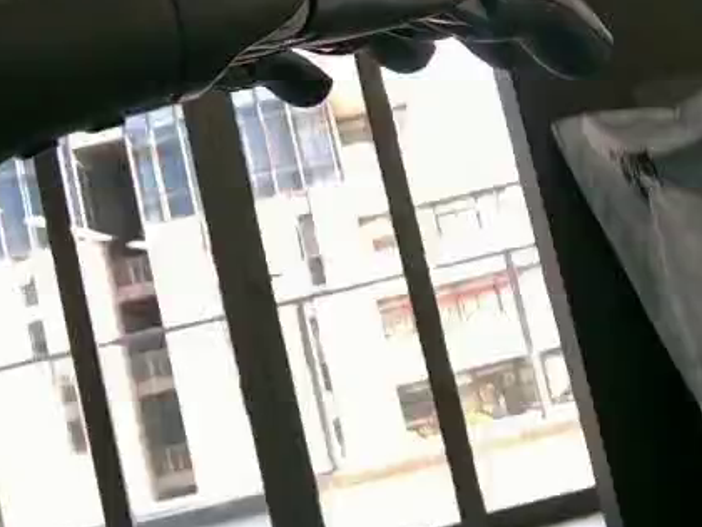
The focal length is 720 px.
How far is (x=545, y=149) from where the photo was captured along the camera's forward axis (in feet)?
0.773

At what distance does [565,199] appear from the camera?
0.773ft

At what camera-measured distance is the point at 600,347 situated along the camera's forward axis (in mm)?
231

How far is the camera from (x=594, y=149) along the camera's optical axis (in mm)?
231

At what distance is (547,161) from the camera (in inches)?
9.28

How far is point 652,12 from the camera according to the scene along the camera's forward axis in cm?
23.1

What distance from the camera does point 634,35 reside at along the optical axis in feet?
0.759

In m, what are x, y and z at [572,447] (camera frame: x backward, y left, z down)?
(-1.843, -0.580, 0.481)

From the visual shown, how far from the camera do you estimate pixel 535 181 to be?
0.775ft

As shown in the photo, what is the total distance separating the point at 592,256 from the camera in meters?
0.234
